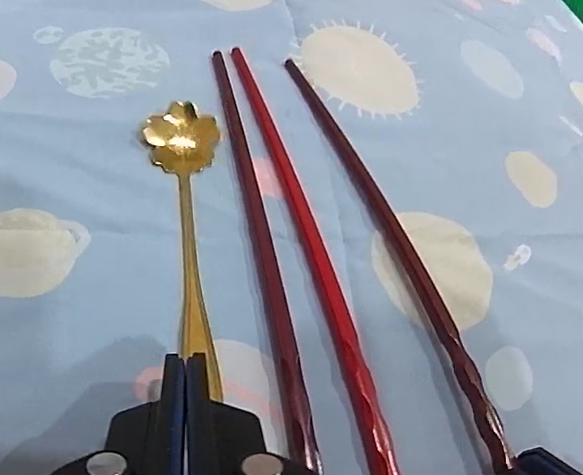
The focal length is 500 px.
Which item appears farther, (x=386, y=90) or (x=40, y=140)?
(x=386, y=90)

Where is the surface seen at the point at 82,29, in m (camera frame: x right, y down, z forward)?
(-0.094, -0.098, 0.203)

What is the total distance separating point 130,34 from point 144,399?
164 millimetres

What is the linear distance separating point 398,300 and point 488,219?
68 mm

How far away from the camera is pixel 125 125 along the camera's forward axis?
0.589 ft

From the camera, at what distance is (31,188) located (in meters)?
0.154

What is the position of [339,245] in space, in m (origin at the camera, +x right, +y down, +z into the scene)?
(0.017, 0.003, 0.178)

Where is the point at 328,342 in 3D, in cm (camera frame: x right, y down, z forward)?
(1.3, 3.3, 15.7)

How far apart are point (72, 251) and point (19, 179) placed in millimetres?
36

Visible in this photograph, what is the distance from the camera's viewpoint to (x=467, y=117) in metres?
0.243

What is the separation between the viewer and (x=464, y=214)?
20.5cm

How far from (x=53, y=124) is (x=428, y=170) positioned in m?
0.157

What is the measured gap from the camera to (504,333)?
0.180 metres

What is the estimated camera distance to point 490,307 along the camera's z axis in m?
0.184

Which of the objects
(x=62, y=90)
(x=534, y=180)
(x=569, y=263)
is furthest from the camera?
(x=534, y=180)

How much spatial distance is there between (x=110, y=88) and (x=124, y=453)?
152 mm

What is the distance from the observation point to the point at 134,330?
14.0 centimetres

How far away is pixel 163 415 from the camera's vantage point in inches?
3.78

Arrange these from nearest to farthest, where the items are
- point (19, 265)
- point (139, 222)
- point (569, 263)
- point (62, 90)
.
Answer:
point (19, 265), point (139, 222), point (62, 90), point (569, 263)

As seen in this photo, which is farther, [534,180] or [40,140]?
[534,180]

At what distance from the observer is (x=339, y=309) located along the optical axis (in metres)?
0.160

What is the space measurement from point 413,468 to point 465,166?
0.136 meters

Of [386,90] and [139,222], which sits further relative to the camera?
[386,90]
